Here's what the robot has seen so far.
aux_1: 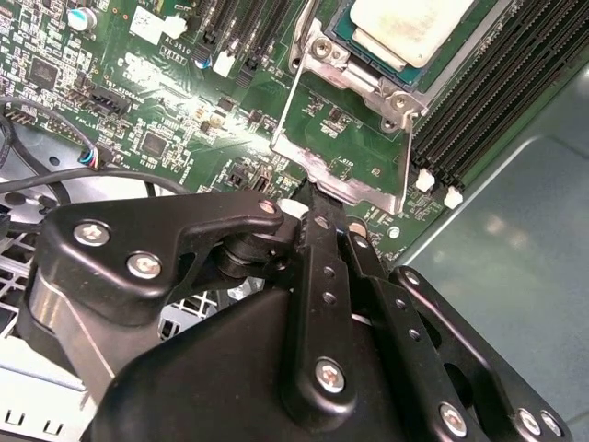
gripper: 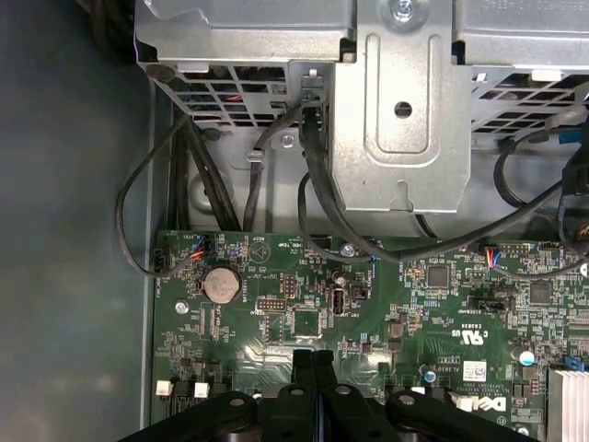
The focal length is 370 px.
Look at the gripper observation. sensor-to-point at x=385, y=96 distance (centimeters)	12.8
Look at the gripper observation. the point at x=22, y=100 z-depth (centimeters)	10.9
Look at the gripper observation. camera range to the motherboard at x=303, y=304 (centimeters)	20.9
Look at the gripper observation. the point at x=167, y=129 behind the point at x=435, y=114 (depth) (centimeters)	8.7
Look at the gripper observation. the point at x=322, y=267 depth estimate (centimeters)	20.9
